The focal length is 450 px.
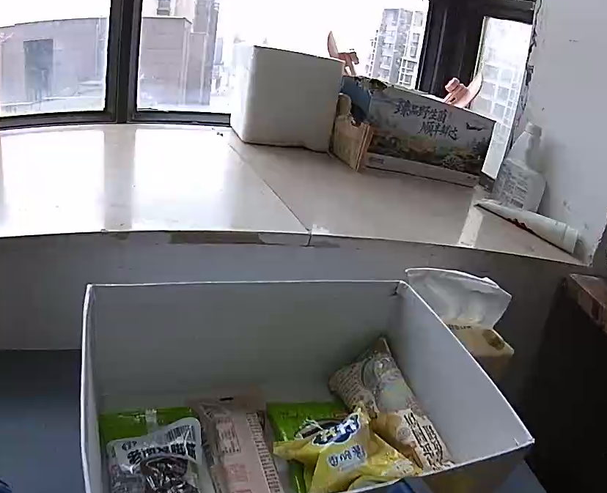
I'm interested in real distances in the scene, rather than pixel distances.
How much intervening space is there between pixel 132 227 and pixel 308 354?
20.5 centimetres

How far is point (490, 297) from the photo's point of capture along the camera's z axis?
1.463 ft

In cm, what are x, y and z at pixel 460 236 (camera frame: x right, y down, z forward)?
(21.4, -2.2, 58.9)

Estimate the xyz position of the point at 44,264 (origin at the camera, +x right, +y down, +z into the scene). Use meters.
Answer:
(-0.237, 0.009, 0.368)

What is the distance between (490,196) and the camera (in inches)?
34.55

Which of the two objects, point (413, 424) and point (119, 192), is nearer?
point (413, 424)

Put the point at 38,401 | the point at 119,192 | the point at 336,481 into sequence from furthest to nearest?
1. the point at 119,192
2. the point at 38,401
3. the point at 336,481

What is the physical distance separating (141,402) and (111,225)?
0.17 m

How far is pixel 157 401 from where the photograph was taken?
1.191ft

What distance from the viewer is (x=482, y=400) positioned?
0.32m

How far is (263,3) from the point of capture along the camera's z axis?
0.88 metres

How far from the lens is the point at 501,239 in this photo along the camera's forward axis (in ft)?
2.10

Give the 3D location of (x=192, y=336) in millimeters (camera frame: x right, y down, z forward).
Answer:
(-93, 75, 364)

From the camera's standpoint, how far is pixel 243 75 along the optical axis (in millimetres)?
783

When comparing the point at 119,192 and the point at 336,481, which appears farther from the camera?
the point at 119,192

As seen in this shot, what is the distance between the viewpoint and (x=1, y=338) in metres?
0.38

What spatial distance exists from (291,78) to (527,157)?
0.45 metres

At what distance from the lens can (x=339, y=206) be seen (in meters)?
0.57

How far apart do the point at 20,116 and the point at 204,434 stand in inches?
30.59

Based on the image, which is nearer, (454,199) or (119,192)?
(119,192)

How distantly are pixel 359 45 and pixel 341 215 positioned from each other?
0.64 meters

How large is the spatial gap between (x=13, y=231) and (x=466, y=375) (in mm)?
416

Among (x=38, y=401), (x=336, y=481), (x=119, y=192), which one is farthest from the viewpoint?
(x=119, y=192)
